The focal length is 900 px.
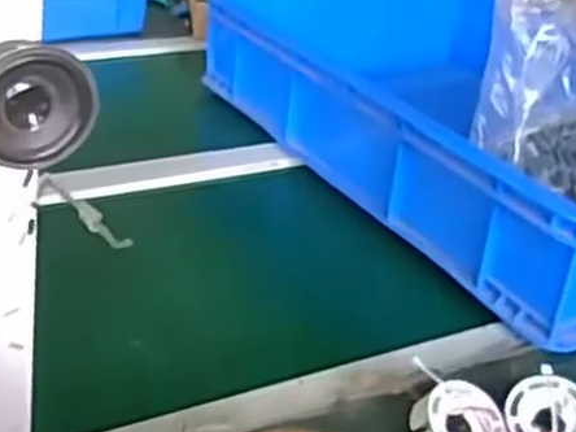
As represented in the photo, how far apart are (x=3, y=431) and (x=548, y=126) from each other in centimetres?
59.7

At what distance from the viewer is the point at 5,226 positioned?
0.417 meters

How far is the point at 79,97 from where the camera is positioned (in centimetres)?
37.8

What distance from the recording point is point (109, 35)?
1218 millimetres

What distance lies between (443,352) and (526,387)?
0.105 m

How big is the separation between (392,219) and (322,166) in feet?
0.381

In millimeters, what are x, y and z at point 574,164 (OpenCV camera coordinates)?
(265, -50, 868)

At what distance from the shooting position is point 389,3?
1.222m

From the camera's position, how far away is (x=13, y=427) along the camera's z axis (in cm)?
48.5

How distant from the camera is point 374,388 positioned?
0.621 m

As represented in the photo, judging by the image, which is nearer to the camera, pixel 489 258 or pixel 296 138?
pixel 489 258

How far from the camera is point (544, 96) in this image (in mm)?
861

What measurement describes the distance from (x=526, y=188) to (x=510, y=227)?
0.034 meters

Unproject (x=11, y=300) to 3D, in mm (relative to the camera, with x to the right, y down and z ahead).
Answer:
(-137, 41, 440)

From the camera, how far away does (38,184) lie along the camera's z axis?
419 millimetres

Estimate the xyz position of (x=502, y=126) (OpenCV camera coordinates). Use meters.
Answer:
(0.196, -0.084, 0.849)

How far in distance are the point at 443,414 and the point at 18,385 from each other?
262 mm

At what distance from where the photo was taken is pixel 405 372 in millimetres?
639

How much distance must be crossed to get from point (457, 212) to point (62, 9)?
0.680 metres
